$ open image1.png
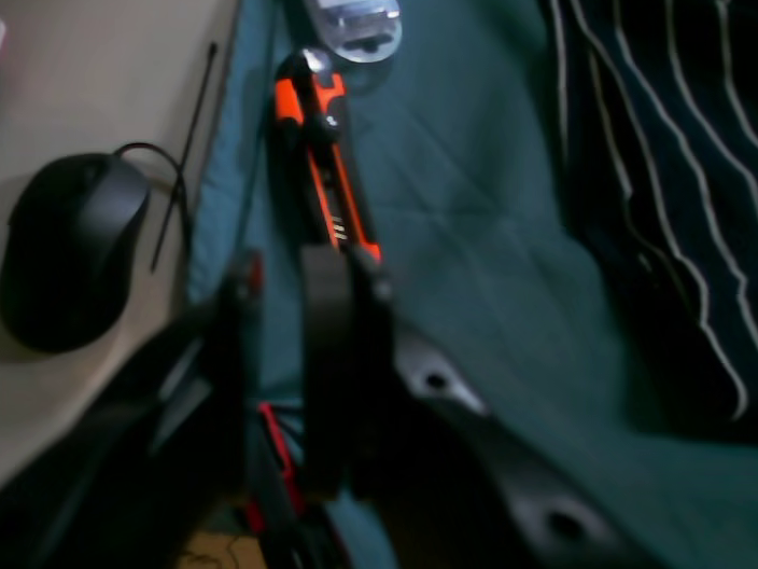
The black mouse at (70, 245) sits 27.6 cm from the camera.
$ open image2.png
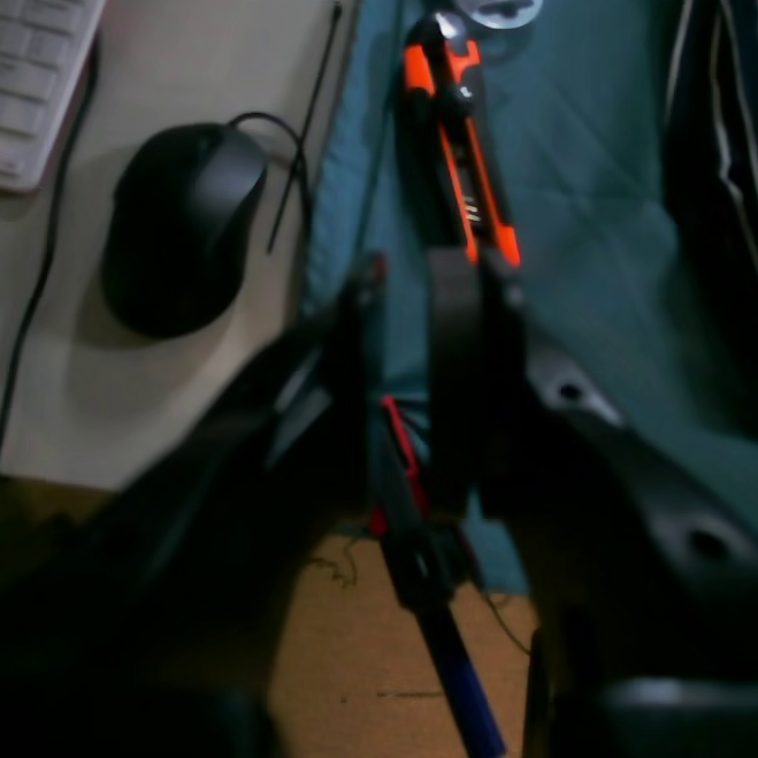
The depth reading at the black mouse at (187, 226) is 27.3 cm.
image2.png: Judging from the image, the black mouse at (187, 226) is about 10.3 cm long.
